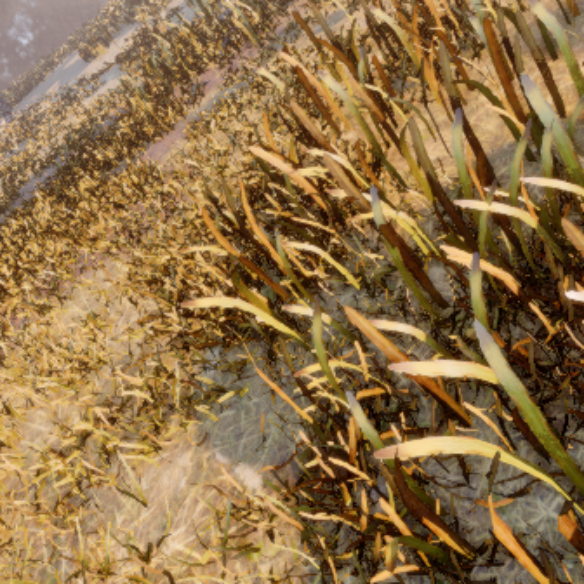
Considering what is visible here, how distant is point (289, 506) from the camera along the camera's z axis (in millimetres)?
3499

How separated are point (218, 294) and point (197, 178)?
312cm

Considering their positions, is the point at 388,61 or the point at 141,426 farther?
the point at 388,61

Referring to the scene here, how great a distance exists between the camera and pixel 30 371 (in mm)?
6729

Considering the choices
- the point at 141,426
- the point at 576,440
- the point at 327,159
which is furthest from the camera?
the point at 141,426

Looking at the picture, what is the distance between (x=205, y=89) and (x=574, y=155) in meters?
10.2

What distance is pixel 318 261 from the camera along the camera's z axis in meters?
4.76

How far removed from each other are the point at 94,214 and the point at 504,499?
7.81 m

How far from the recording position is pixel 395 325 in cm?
302

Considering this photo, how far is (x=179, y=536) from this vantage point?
4.05 m

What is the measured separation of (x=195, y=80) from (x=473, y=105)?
9386mm

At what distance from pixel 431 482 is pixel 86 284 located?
6.11 m

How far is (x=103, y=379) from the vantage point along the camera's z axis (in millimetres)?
6167

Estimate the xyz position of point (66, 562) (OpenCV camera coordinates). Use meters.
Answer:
(-1.74, 2.07, 4.64)

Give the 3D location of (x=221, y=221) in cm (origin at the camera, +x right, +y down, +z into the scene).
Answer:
(-75, -79, 602)

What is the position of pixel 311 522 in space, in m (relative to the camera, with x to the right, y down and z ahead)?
(0.13, 1.32, 3.39)

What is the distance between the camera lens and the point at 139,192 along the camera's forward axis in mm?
8846

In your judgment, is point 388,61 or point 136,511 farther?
point 388,61

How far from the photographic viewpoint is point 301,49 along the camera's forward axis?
930cm

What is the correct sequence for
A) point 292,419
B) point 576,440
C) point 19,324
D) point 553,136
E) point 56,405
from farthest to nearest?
point 19,324
point 56,405
point 292,419
point 553,136
point 576,440

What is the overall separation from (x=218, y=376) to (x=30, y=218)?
8.13 m

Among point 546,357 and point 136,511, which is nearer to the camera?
point 546,357

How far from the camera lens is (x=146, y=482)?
466cm
